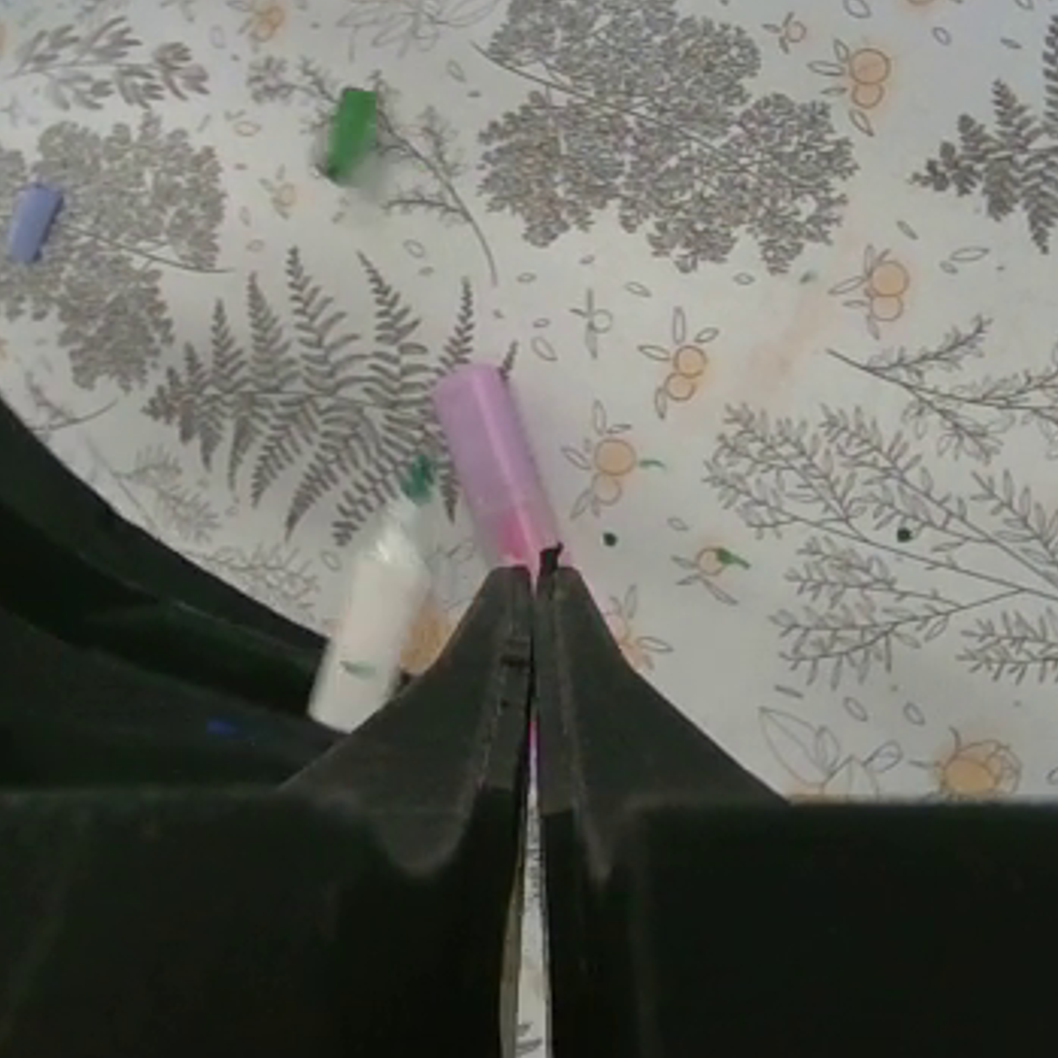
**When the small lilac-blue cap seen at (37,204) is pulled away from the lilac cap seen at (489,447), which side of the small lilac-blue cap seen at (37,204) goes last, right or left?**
right

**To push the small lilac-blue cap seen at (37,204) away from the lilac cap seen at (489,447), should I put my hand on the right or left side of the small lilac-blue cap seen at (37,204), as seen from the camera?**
right

